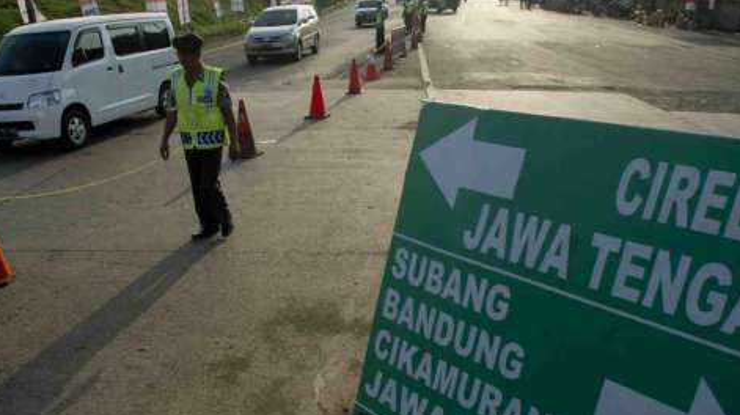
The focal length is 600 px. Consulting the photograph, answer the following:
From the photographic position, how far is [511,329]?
1.92m

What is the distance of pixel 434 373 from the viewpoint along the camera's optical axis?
6.88 ft

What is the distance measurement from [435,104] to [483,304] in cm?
75

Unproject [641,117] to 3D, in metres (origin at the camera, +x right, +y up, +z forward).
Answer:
(5.21, 1.73, 11.60)

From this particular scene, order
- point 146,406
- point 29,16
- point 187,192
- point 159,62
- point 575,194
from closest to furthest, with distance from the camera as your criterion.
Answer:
point 575,194, point 146,406, point 187,192, point 159,62, point 29,16

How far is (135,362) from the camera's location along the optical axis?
168 inches

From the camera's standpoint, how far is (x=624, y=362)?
1662 mm

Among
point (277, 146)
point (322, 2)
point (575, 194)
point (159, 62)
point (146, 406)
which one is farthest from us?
point (322, 2)

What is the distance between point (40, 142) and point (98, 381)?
9.00m

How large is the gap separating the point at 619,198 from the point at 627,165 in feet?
0.31

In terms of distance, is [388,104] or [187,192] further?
[388,104]

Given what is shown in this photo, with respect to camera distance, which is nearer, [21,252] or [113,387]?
[113,387]

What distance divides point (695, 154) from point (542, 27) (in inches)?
1431

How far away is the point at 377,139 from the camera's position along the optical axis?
10.6 meters

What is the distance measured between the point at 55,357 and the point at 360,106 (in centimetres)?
995

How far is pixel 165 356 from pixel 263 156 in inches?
229

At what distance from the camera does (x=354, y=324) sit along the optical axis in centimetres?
469

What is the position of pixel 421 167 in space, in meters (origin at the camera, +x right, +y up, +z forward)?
(0.19, 0.15, 2.22)

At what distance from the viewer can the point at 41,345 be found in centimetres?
455

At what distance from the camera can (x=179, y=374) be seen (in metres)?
4.09

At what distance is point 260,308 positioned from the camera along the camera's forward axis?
4.96 meters

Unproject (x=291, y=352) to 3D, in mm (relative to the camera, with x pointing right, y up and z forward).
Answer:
(-566, -1050, 4325)

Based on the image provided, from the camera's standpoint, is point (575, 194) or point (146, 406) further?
point (146, 406)
